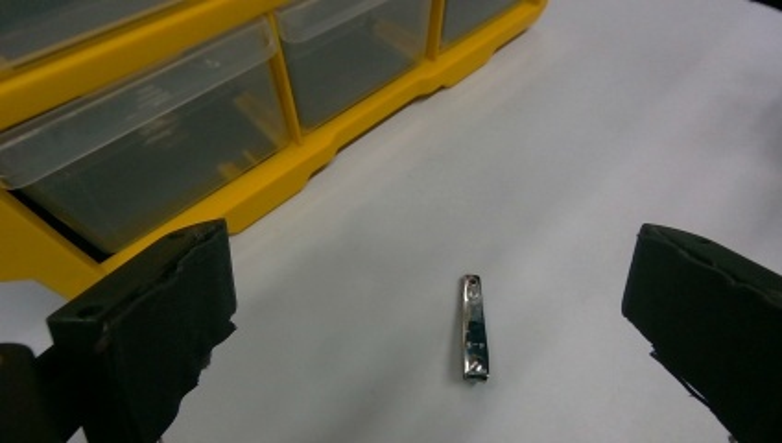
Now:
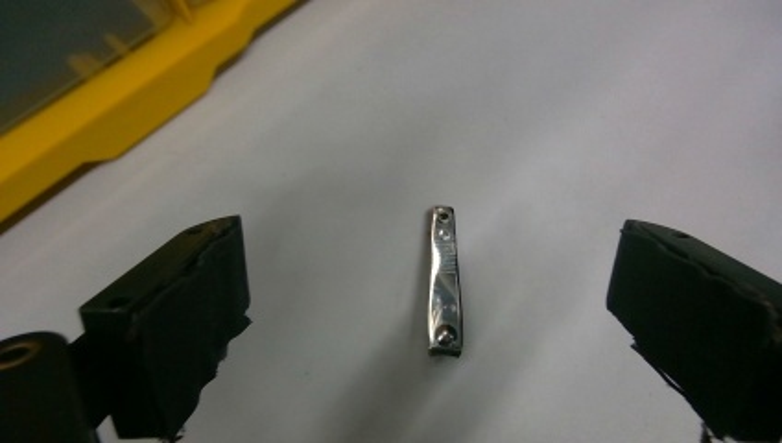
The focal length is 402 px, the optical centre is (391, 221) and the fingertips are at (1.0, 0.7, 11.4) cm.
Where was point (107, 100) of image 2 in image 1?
[241, 194]
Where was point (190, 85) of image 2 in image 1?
[293, 185]
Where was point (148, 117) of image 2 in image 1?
[263, 206]
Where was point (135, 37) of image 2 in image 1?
[265, 155]
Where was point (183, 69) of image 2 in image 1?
[291, 174]
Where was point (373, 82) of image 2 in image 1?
[419, 186]
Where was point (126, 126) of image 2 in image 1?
[248, 212]
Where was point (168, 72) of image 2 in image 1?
[282, 177]
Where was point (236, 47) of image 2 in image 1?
[326, 160]
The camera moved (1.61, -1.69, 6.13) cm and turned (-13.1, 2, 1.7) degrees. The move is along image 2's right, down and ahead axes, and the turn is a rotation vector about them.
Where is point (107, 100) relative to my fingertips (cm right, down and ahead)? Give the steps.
Same point in image 1: (241, 194)
Lens distortion: small
Without the rotation = (241, 194) rotated by (13.1, -2, -1.7) degrees = (216, 103)
Parallax in x = 216 − 107 = 109 px
Pixels from centre = 216 − 391 = -175 px
Depth = (focal length × move right − pixels from centre × move ahead) ÷ parallax = (402 × 1.61 − (-175) × 6.13) ÷ 109 = (647.22 − (-1072.75)) ÷ 109 = 1719.97 ÷ 109 = 15.8 cm
Right of the camera = (x − centre x) × depth ÷ focal length = (107 − 391) × 15.8 ÷ 402 = -11.2 cm
Down from the camera = (y − centre y) × depth ÷ focal length = (100 − 221) × 15.8 ÷ 402 = -4.8 cm
Offset = (right, down, depth) − fingertips = (-11.2, -4.8, 15.8) − (1.0, 0.7, 11.4) = (-12.2, -5.5, 4.4) cm
Would closing now pinch that exact spot? no
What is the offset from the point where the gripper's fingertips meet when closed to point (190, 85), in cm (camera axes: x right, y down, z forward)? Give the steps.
Same point in image 1: (293, 185)
Lens distortion: small
Without the rotation = (293, 185) rotated by (13.1, -2, -1.7) degrees = (270, 91)
Parallax in x = 270 − 190 = 80 px
Pixels from centre = 270 − 391 = -121 px
Depth = (focal length × move right − pixels from centre × move ahead) ÷ parallax = (402 × 1.61 − (-121) × 6.13) ÷ 80 = (647.22 − (-741.73)) ÷ 80 = 1388.95 ÷ 80 = 17.4 cm
Right of the camera = (x − centre x) × depth ÷ focal length = (190 − 391) × 17.4 ÷ 402 = -8.7 cm
Down from the camera = (y − centre y) × depth ÷ focal length = (85 − 221) × 17.4 ÷ 402 = -5.9 cm
Offset = (right, down, depth) − fingertips = (-8.7, -5.9, 17.4) − (1.0, 0.7, 11.4) = (-9.7, -6.6, 6.0) cm
Would closing now pinch that exact spot? no
